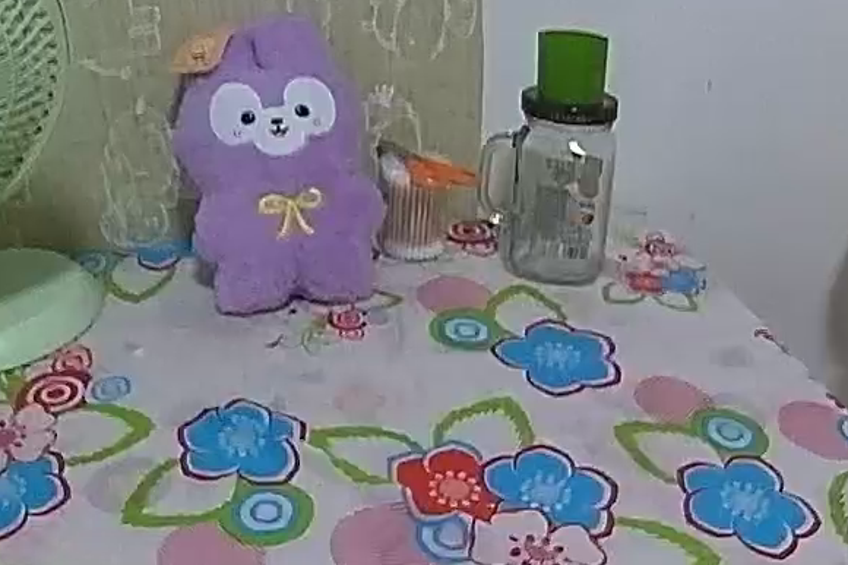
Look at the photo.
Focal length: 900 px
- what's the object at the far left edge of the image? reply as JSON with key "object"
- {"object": "light green fan"}
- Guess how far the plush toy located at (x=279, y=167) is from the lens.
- 62.9 cm
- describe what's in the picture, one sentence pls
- A table with a colorful floral cover holds a stuffed animal, a tub of cotton swabs, a glass mug jar and part of a light green fan.
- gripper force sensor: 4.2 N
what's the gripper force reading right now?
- The gripper force reads 4.2 N.
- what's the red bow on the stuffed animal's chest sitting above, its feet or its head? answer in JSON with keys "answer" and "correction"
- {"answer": "its feet", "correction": "the bow is yellow, not red"}
